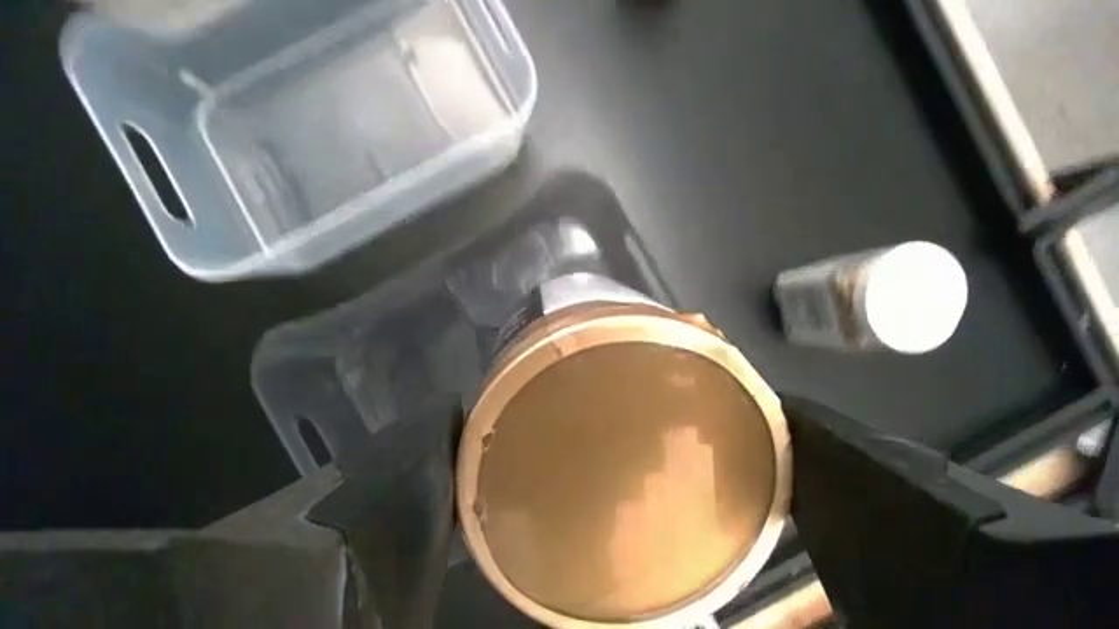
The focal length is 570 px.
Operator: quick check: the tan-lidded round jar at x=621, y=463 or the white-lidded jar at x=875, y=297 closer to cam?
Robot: The nearer one is the tan-lidded round jar.
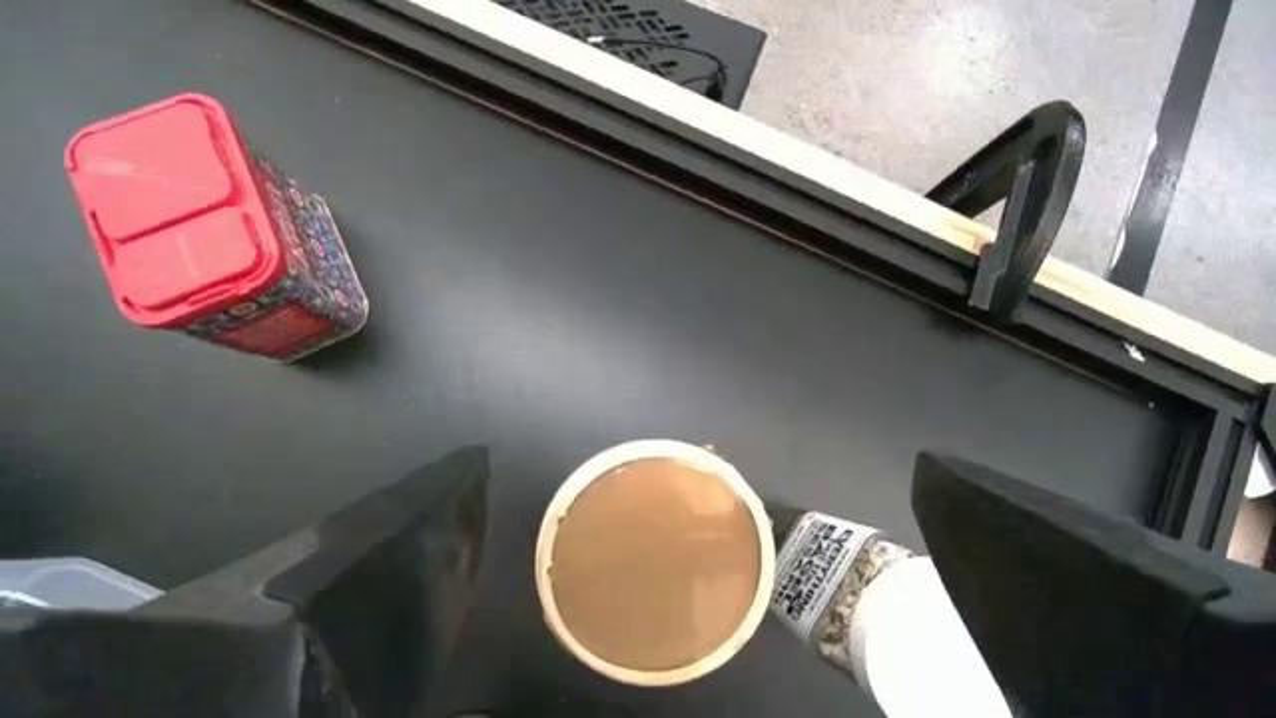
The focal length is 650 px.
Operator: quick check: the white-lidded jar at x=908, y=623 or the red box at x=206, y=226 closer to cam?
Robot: The nearer one is the white-lidded jar.
